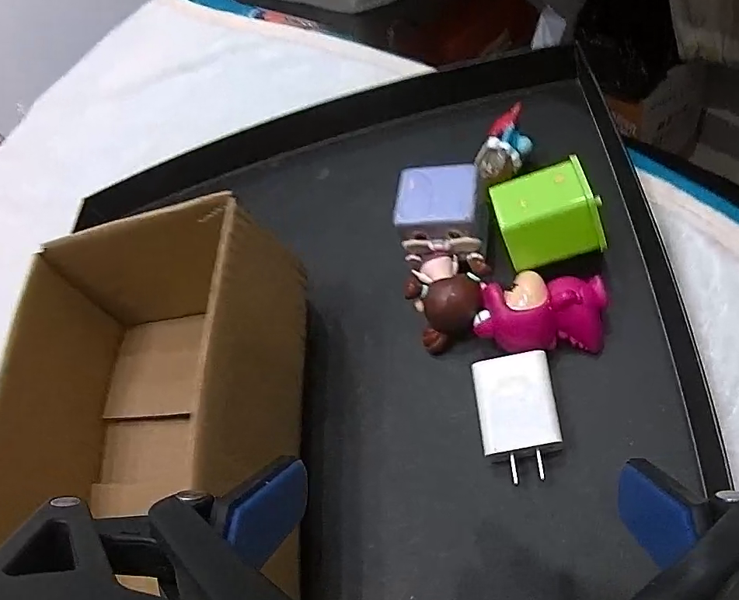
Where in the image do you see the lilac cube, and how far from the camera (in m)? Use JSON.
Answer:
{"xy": [437, 197], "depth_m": 0.289}

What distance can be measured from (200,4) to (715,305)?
2.164ft

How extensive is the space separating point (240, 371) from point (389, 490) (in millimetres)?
90

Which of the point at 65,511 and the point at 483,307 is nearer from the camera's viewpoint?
the point at 65,511

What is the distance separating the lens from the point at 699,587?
0.189 feet

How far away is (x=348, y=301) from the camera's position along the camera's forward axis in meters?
0.33

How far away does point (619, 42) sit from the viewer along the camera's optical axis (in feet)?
2.01

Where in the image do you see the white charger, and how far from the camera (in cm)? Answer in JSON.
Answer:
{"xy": [517, 405], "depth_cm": 24.7}

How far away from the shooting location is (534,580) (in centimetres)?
22.1

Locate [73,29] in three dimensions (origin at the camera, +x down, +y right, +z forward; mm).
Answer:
(-764, -874, 1373)

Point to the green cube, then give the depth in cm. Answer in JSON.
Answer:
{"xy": [546, 217], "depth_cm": 26.1}

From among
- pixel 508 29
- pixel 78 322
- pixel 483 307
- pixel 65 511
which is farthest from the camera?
pixel 508 29

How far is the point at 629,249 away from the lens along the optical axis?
28.1 cm

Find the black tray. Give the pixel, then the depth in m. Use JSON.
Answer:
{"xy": [367, 248], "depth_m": 0.340}

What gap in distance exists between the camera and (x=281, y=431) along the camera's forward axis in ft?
0.85

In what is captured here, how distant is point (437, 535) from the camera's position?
24.6 cm

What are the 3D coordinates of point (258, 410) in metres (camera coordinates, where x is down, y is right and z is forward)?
(0.048, -0.050, 0.248)

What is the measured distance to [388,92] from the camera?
366 mm

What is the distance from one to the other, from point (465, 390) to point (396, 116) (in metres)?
0.20

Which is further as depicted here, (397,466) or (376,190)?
(376,190)

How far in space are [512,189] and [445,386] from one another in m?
0.10
